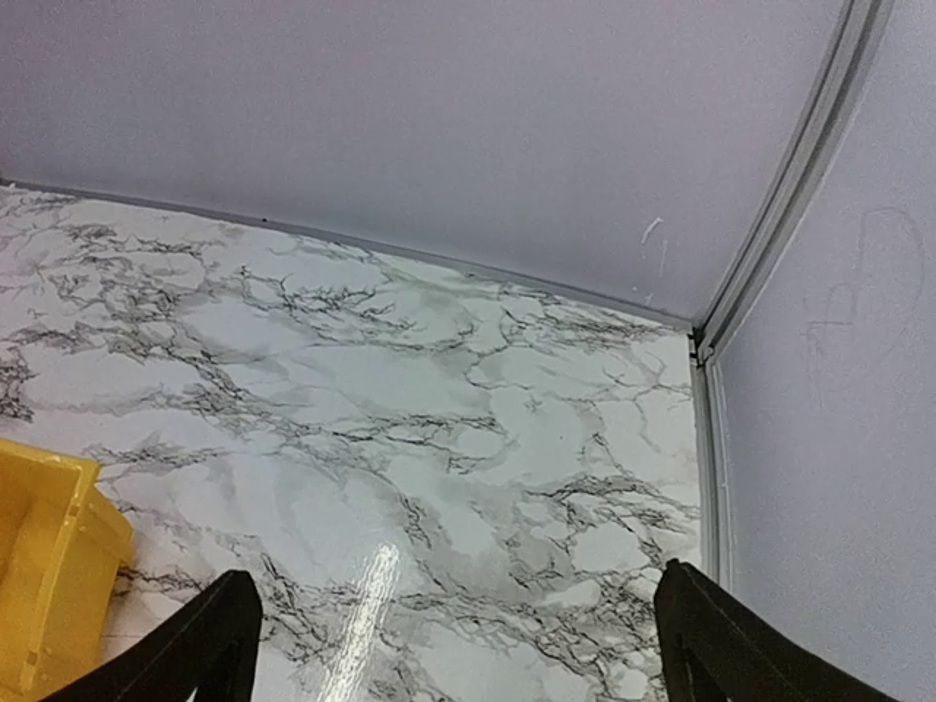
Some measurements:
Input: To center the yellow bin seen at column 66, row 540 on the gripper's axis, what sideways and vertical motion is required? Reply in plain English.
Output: To center the yellow bin seen at column 66, row 540 on the tool axis, the gripper moves 21.2 cm left and 9.6 cm down.
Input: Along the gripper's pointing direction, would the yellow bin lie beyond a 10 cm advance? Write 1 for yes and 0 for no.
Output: 0
